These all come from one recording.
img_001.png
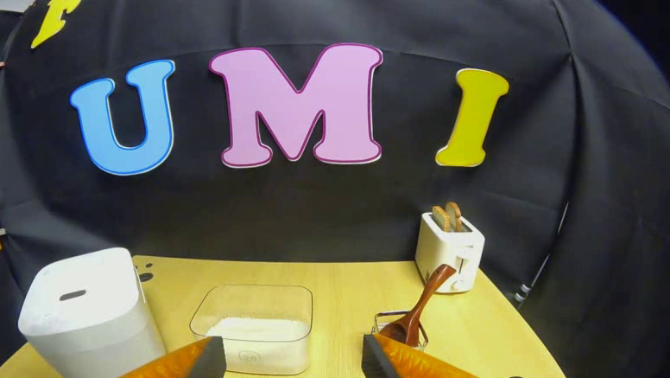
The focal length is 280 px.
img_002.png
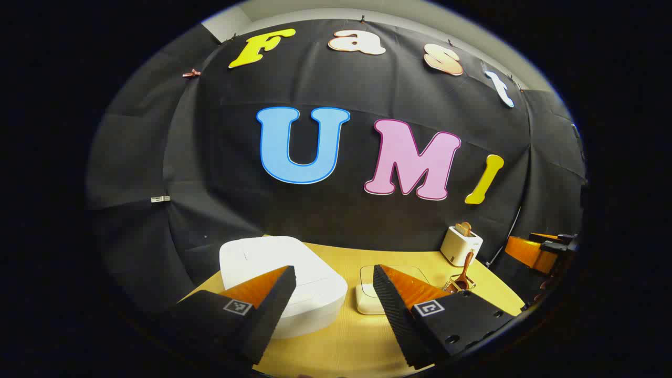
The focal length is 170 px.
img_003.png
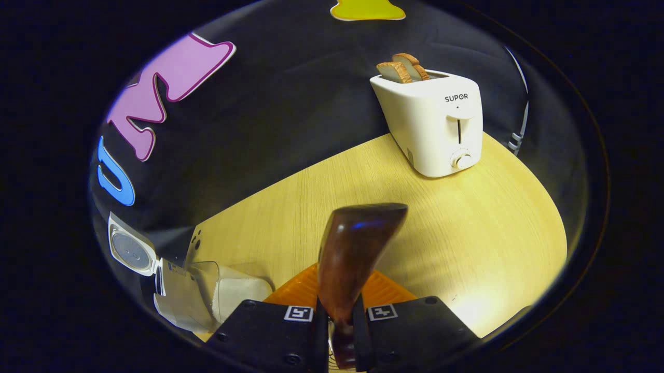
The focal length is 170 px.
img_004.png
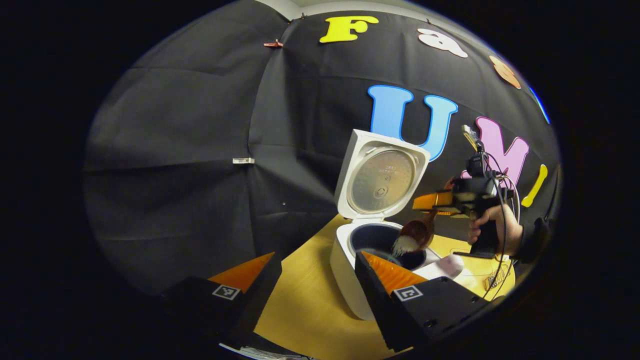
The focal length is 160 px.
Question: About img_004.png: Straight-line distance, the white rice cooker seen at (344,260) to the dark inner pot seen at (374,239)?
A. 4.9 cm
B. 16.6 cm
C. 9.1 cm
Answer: B.

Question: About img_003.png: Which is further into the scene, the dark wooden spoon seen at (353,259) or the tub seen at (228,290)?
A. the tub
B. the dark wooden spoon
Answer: A.

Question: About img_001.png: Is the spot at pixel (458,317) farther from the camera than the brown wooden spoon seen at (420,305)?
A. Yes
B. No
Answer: A.

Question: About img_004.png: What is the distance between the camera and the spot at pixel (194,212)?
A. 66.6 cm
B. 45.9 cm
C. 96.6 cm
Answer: B.

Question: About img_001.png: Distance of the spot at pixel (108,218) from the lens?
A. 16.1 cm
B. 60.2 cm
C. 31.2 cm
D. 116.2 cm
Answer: B.

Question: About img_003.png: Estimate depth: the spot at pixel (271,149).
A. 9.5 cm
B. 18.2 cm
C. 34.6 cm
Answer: C.

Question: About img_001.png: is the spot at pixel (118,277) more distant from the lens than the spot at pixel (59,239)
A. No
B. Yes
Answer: A.

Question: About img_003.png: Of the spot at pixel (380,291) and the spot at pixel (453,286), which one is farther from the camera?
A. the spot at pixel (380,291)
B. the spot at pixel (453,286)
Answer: B.

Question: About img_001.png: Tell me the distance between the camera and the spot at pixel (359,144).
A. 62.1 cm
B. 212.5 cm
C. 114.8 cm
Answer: A.

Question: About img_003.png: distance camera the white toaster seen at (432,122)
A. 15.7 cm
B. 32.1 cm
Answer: A.

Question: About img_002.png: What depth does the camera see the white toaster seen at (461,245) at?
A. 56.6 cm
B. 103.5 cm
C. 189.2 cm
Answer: A.

